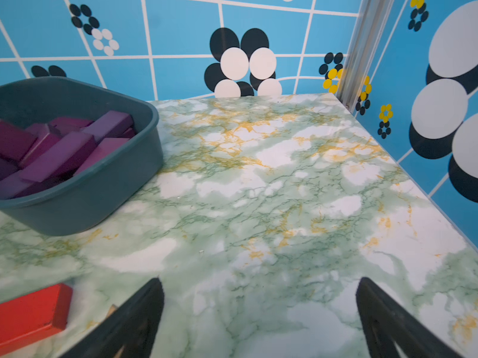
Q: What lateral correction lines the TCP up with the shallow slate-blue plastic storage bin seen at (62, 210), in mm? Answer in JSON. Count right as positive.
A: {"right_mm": -163}
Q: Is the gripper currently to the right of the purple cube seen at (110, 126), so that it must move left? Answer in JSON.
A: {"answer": true}
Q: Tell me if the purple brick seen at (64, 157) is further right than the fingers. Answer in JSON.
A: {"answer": false}
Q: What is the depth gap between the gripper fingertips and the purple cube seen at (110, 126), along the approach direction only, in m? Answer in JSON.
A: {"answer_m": 0.183}
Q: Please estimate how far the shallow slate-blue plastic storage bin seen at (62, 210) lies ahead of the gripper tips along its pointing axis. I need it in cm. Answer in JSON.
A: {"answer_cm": 7.4}
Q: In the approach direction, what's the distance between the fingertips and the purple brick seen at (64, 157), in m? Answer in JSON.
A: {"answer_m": 0.119}
